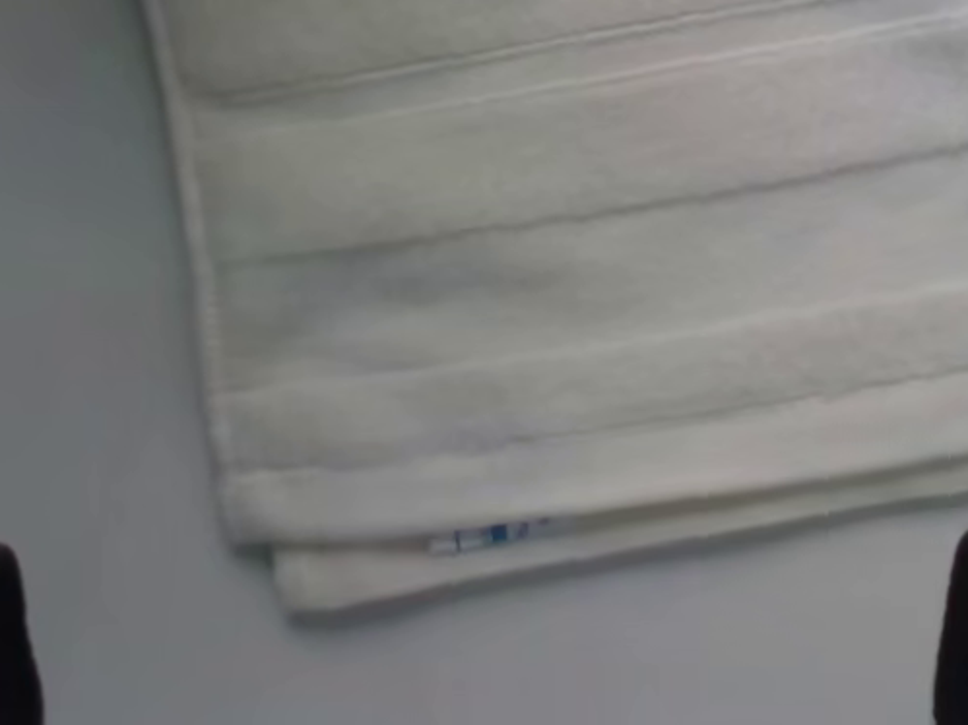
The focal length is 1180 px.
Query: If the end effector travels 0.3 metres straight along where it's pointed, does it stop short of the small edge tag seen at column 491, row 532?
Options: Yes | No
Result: No
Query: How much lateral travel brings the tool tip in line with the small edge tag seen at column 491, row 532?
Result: right: 0.009 metres
